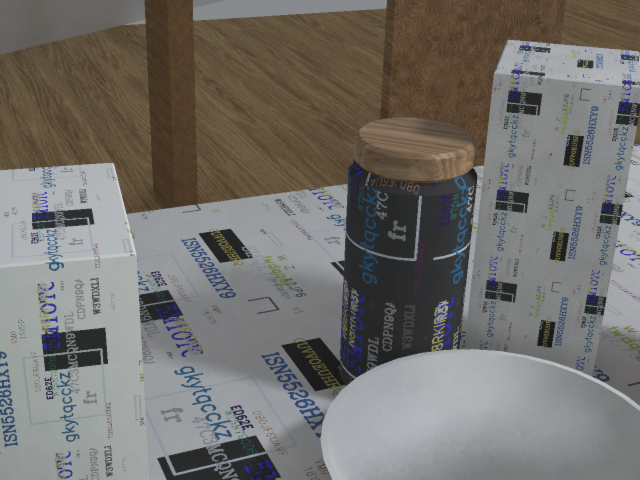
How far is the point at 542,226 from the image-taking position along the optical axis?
0.498 metres

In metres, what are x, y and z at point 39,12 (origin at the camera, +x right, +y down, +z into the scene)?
(-1.190, -0.965, 4.133)

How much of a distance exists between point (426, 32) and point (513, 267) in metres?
1.853

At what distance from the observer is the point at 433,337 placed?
51.7cm

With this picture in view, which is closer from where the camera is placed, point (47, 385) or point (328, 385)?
point (47, 385)

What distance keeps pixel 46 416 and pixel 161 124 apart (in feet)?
7.311

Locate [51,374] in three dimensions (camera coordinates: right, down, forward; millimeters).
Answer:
(-95, 47, 343)

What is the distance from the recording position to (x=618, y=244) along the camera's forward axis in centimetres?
74.4

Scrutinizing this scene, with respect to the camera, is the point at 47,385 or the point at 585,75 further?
the point at 585,75

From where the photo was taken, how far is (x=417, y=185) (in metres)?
0.481

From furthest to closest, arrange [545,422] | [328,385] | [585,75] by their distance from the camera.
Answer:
1. [328,385]
2. [545,422]
3. [585,75]

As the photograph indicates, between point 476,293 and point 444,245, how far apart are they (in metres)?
0.044

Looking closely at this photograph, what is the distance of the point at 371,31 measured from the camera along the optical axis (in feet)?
15.067

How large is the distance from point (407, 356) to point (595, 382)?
9.6cm

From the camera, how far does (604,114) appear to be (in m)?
0.467

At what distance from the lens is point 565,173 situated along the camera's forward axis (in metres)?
0.483

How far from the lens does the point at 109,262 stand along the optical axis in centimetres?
33.1

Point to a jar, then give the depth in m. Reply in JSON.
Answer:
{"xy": [406, 241], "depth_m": 0.490}
